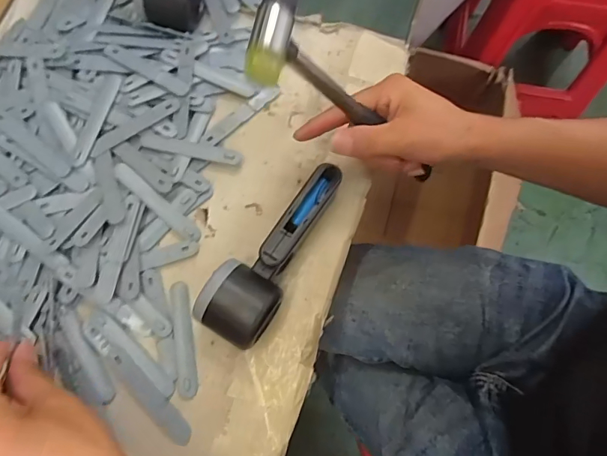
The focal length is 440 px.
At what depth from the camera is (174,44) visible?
0.431 metres

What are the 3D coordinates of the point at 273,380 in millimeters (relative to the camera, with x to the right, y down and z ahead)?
(-25, 128, 373)

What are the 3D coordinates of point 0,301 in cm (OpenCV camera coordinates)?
(-25.3, 6.1, 37.0)

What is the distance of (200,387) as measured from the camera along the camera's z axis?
0.368m

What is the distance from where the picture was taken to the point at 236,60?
0.445 metres

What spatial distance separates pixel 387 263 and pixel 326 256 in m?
0.117

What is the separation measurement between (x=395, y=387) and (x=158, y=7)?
1.539ft

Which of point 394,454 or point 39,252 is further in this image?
point 394,454

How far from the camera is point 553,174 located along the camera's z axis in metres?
0.397

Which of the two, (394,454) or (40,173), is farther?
(394,454)

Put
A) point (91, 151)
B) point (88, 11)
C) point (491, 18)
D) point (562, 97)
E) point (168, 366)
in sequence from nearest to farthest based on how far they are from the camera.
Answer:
1. point (168, 366)
2. point (91, 151)
3. point (88, 11)
4. point (491, 18)
5. point (562, 97)

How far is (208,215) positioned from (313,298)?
0.401ft

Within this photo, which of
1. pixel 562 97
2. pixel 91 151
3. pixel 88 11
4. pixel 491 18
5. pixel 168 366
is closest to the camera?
pixel 168 366

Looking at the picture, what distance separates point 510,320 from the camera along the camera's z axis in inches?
18.39

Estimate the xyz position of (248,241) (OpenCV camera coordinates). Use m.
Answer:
(-0.051, 0.012, 0.410)

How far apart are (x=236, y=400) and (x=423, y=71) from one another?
0.854 meters

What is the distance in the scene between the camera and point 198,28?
1.469 ft

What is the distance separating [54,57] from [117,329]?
263 mm

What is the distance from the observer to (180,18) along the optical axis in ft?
1.453

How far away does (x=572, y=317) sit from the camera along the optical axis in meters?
0.455

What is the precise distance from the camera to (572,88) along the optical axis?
0.990 meters

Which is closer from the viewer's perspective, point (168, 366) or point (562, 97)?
point (168, 366)

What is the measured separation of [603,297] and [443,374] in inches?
7.87
